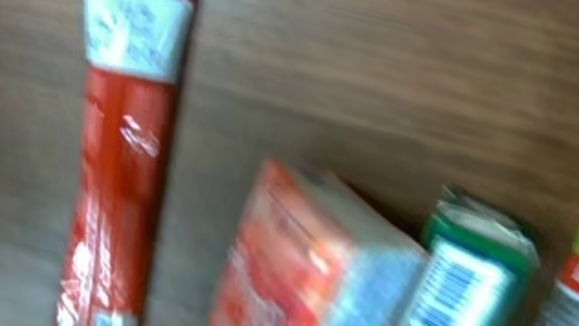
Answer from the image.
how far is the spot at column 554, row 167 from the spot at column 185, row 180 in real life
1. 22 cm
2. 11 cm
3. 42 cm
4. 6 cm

2

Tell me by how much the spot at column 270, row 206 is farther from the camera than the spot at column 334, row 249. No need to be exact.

2 cm

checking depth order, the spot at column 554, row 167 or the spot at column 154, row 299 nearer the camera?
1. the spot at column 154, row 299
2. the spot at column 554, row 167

2

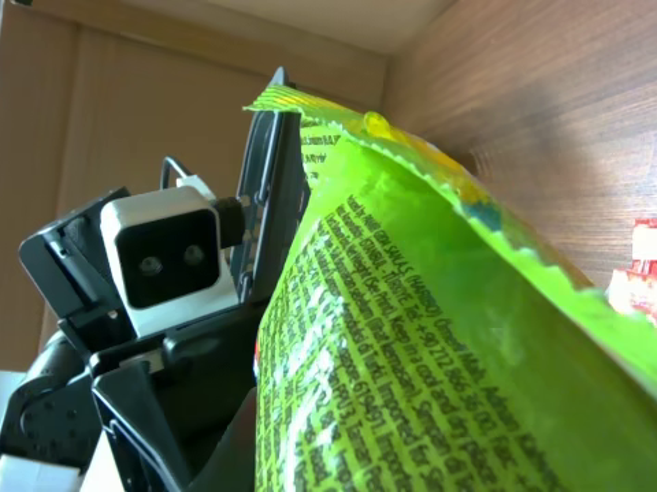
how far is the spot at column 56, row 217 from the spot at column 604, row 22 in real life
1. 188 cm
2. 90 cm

2

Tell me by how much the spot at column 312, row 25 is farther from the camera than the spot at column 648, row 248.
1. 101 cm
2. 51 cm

2

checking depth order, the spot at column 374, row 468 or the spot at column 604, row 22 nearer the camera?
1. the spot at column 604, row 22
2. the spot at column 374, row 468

2

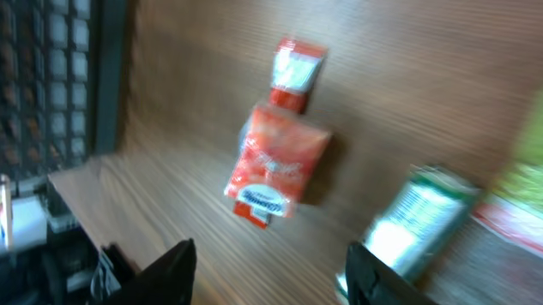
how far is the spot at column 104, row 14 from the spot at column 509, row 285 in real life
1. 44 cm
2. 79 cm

1

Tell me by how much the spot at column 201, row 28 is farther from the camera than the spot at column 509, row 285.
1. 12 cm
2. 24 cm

1

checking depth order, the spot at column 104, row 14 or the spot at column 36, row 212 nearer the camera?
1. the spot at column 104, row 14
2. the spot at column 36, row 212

1

